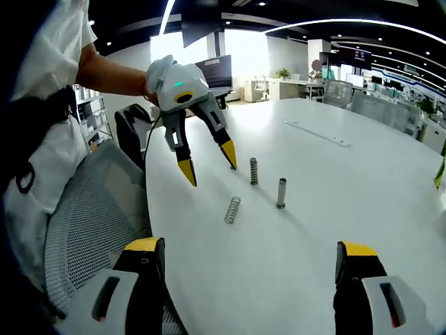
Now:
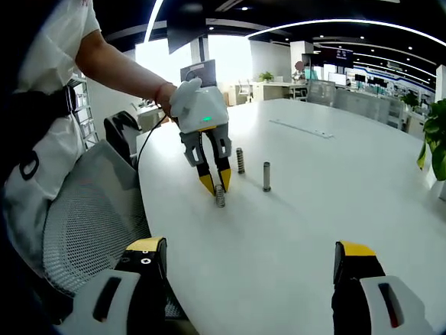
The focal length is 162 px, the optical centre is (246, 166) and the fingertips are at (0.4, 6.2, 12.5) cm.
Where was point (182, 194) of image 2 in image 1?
[189, 200]
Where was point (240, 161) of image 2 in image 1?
[254, 172]
